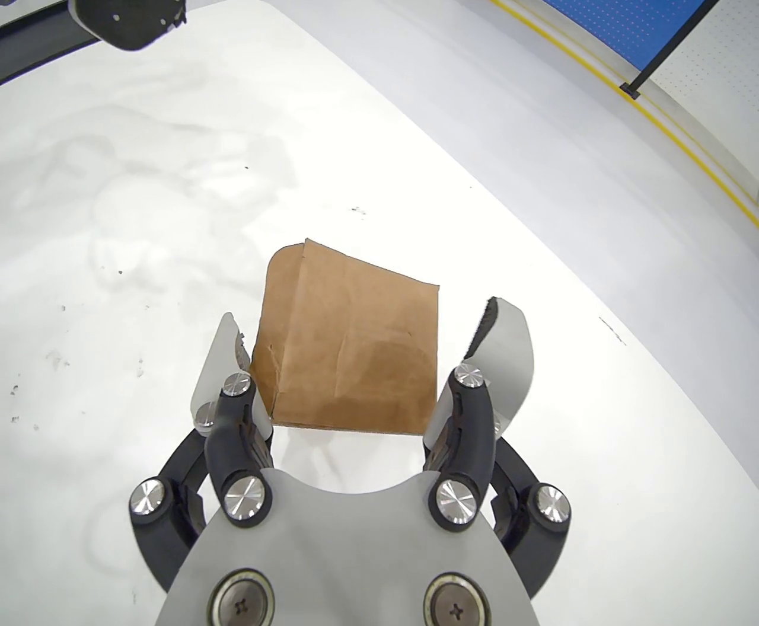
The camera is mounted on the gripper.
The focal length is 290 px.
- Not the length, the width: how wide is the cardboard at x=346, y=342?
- 7.9 centimetres.
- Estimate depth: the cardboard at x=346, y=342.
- 11.6 centimetres.
